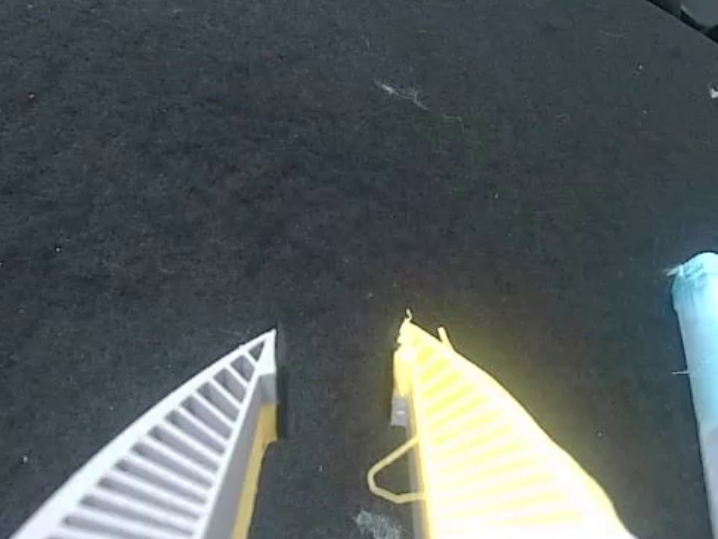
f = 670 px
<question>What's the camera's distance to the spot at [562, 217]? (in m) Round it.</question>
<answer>0.29 meters</answer>
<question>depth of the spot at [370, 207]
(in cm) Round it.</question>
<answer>27 centimeters</answer>
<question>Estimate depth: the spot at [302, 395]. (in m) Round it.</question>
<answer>0.21 meters</answer>
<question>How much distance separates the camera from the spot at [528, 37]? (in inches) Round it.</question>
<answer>14 inches</answer>
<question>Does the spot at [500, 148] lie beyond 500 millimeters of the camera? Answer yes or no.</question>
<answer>no</answer>
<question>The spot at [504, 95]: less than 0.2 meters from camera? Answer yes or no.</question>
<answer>no</answer>
